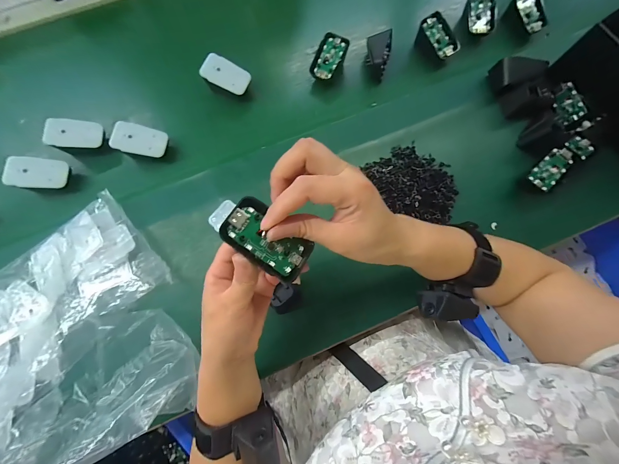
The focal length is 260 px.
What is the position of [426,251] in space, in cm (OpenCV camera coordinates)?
(10.2, 1.7, 22.8)

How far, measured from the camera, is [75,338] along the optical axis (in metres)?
0.327

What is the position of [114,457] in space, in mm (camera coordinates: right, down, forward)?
(-338, 390, 453)

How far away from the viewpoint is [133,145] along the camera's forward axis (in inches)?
14.41

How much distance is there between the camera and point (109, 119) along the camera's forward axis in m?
0.651

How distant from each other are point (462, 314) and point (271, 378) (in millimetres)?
353

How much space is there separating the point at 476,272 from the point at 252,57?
73.7 cm

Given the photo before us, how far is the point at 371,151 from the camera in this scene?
40.3 centimetres

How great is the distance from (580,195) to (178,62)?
2.790 feet

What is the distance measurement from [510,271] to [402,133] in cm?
25.3

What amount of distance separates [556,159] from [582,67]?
0.502 feet

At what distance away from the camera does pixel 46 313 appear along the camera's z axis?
32.9 centimetres

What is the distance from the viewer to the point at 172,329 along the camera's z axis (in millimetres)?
297

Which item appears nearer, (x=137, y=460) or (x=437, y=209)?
(x=437, y=209)

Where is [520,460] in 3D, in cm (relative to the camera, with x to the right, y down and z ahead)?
(13.0, 14.1, 16.1)

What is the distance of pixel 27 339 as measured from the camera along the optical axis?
325 mm

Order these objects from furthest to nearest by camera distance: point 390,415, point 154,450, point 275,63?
1. point 275,63
2. point 154,450
3. point 390,415

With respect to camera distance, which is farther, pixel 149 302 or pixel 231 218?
pixel 149 302

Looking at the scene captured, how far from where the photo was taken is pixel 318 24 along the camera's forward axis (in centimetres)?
84.0

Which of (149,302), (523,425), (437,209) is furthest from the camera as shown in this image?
(437,209)

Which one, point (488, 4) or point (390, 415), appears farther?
point (488, 4)

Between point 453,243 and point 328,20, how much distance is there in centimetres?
93.0

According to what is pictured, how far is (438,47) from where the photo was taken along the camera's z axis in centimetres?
41.6
